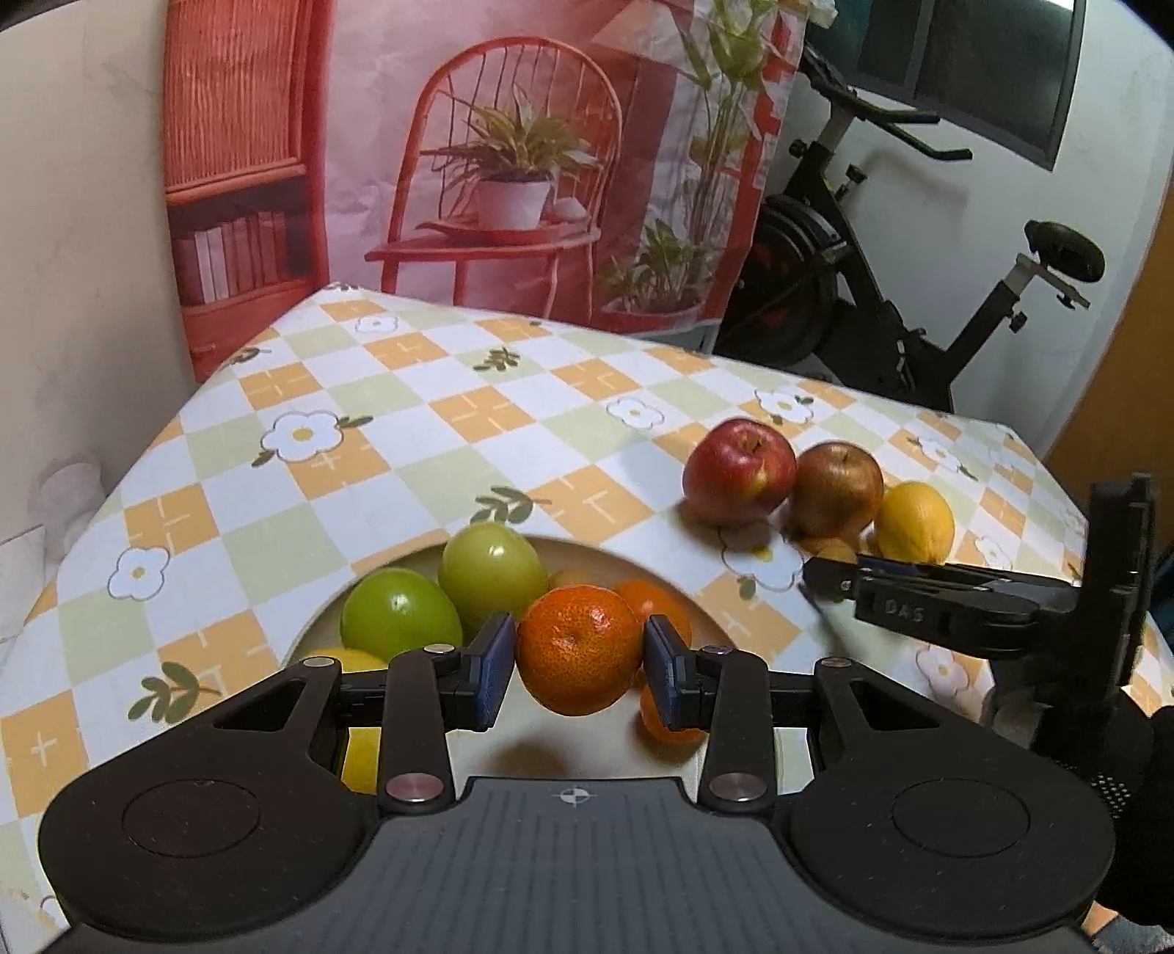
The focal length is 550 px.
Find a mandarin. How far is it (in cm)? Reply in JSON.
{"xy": [580, 641], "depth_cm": 14.1}
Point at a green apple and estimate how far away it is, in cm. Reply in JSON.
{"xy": [397, 610], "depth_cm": 19.1}
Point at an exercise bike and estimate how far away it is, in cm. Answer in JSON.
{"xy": [789, 312], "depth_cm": 131.7}
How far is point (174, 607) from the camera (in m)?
0.212
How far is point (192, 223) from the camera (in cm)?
48.9
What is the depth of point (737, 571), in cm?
29.9
